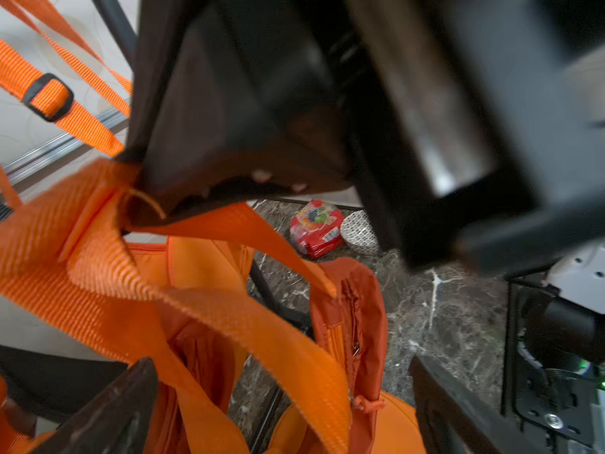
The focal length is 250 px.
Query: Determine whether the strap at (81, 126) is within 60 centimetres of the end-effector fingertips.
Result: Yes
